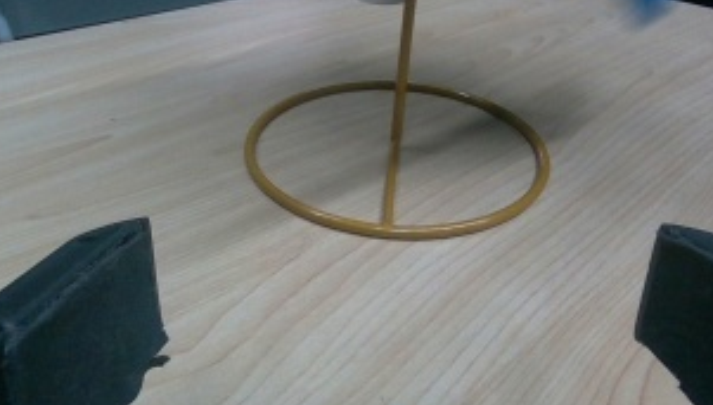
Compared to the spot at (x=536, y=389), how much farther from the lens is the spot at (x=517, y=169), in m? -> Approximately 0.107 m.
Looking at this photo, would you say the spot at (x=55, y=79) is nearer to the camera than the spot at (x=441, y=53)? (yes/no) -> Yes.
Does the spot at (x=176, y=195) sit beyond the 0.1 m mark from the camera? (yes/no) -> Yes.
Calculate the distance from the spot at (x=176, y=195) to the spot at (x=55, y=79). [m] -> Approximately 0.177 m.
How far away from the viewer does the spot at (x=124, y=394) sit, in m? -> Approximately 0.078 m.
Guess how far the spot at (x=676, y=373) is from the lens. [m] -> Approximately 0.083 m.
